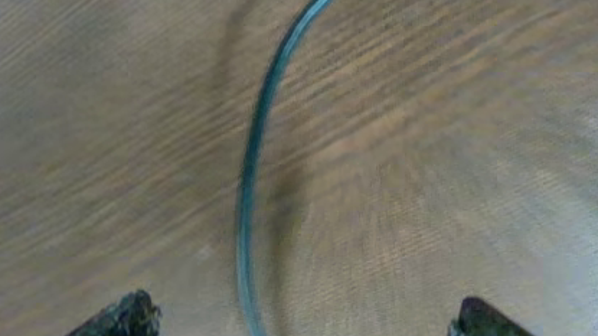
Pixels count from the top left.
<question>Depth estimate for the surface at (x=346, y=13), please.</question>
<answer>0.160 m</answer>
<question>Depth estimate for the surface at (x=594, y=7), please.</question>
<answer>0.141 m</answer>
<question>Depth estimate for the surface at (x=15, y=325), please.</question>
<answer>0.198 m</answer>
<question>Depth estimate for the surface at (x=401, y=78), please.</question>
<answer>0.156 m</answer>
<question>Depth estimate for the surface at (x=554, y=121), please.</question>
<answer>0.145 m</answer>
